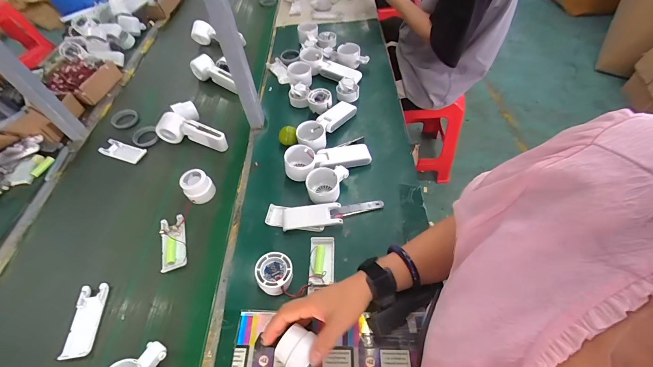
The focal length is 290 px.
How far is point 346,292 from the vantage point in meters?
0.376

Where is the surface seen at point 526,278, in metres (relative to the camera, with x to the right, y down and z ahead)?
(0.160, 0.076, 0.233)

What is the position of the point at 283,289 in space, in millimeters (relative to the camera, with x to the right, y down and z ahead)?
(-64, 159, 438)

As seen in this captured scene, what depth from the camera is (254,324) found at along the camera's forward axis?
1.418ft

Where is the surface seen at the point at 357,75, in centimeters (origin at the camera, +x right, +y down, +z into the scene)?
(7.9, -27.4, 73.5)

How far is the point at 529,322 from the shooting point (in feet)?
0.728

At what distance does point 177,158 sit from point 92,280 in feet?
0.933

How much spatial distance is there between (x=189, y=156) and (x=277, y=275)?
0.384 meters

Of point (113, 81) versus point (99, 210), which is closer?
point (99, 210)

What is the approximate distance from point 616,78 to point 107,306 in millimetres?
2327

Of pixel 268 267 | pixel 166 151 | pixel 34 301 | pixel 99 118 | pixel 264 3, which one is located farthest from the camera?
pixel 264 3

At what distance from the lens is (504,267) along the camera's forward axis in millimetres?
251

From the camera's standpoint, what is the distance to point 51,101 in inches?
24.26

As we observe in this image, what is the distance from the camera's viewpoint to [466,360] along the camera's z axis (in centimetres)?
25.5

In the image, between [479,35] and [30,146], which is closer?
[30,146]

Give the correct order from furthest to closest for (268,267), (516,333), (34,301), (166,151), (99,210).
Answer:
(166,151), (99,210), (34,301), (268,267), (516,333)

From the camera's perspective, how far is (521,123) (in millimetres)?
1526

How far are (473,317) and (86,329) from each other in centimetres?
54.5

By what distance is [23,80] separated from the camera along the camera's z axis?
0.569m

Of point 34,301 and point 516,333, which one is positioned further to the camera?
point 34,301

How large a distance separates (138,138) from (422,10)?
820mm

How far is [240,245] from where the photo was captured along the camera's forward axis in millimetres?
508

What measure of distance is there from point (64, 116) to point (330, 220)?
639 millimetres
